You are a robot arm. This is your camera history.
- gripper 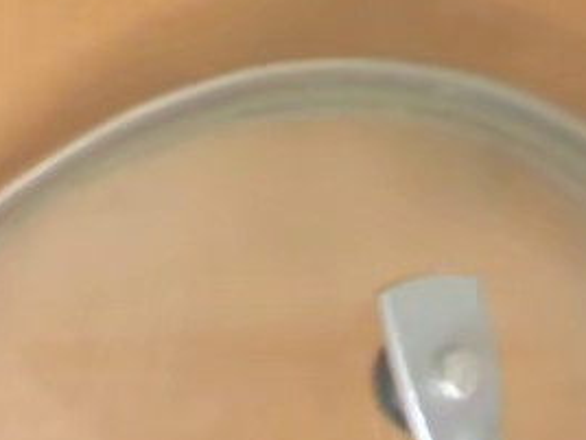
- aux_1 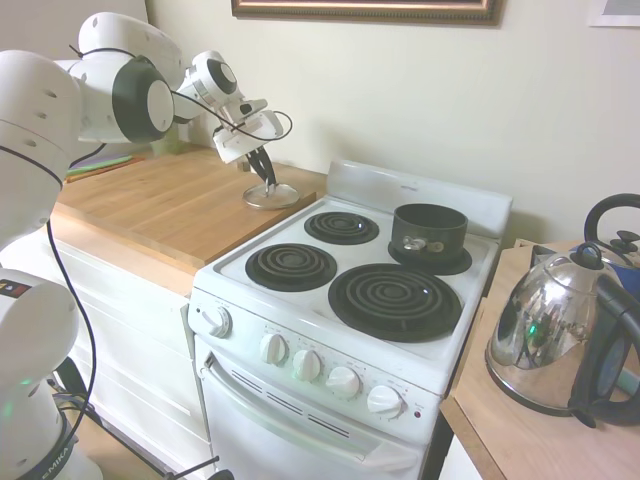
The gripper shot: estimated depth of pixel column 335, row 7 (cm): 25.6
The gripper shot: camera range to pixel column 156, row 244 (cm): 24.0
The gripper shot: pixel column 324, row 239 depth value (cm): 25.4
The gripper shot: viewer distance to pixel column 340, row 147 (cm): 25.6
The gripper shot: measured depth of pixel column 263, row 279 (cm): 24.9
